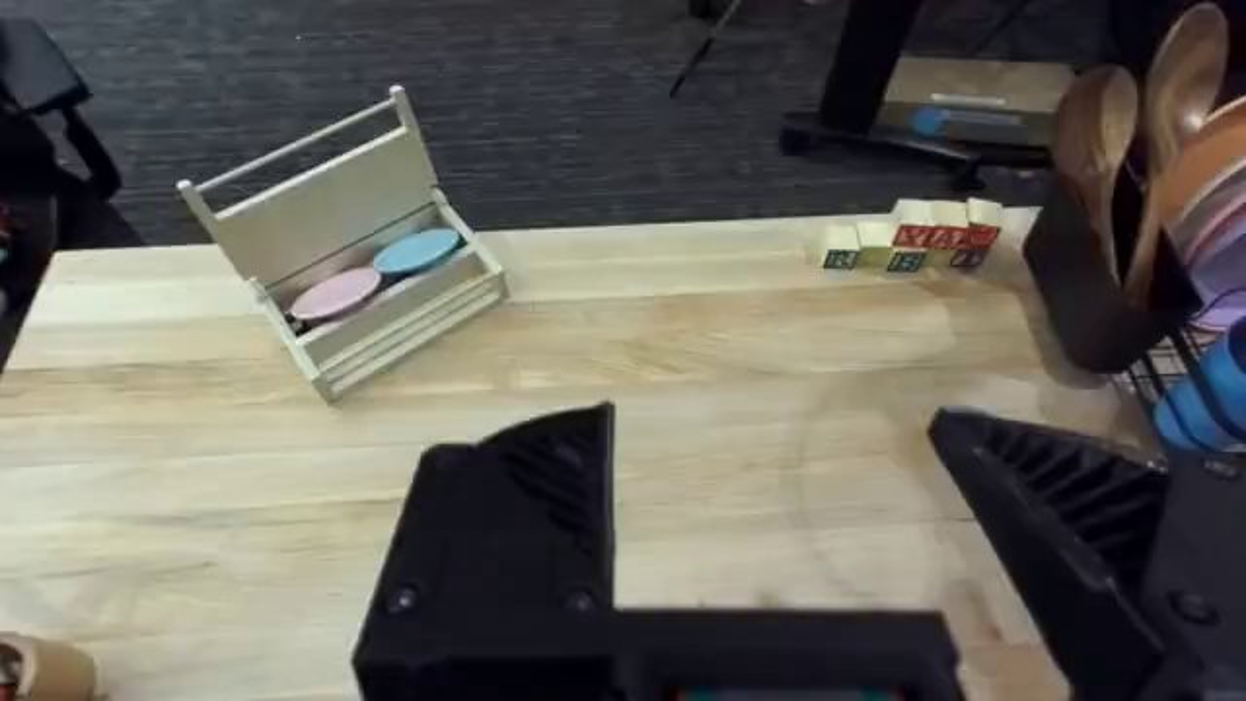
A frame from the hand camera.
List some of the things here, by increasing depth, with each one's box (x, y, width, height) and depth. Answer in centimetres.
- wooden spoon: [1053, 66, 86, 211]; 50.6 cm
- wooden spoon: [1143, 2, 85, 177]; 51.7 cm
- blue cup: [1153, 319, 93, 133]; 54.1 cm
- black utensil holder: [1022, 175, 179, 199]; 54.7 cm
- wooden spoon: [1125, 123, 121, 183]; 58.2 cm
- wooden toolbox: [177, 86, 331, 315]; 61.2 cm
- pink oval lid: [290, 267, 92, 54]; 61.2 cm
- wooden alphabet block: [968, 199, 37, 50]; 63.3 cm
- wooden alphabet block: [894, 199, 40, 48]; 63.4 cm
- light blue oval lid: [372, 228, 87, 47]; 63.5 cm
- wooden alphabet block: [925, 201, 45, 48]; 63.5 cm
- wooden alphabet block: [814, 224, 47, 45]; 65.7 cm
- wooden alphabet block: [855, 222, 41, 45]; 65.8 cm
- wooden alphabet block: [888, 247, 39, 26]; 66.6 cm
- wooden alphabet block: [948, 247, 41, 22]; 66.6 cm

